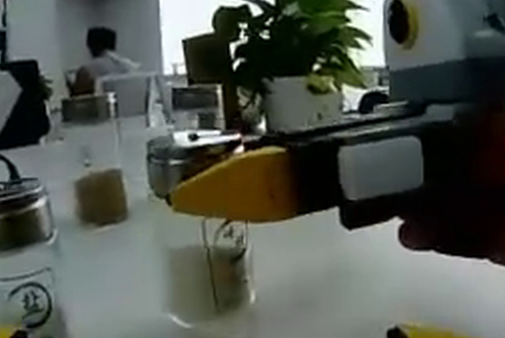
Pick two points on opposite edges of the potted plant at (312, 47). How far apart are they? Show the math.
True size ≈ 31.8 cm
Edge pixels: (234, 75), (363, 30)
Size in the image = sqrt((363 - 234)^2 + (75 - 30)^2) = 137 px
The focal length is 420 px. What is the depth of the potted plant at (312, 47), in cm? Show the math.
Distance = focal length * true size / size in the image = 420 * 31.8 / 137 = 97.5 cm
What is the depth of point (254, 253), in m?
0.303
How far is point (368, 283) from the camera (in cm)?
23.7
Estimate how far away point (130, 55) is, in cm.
488.1
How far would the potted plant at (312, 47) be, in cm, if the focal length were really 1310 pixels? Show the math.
Distance = focal length * true size / size in the image = 1310 * 31.8 / 137 = 304.1 cm
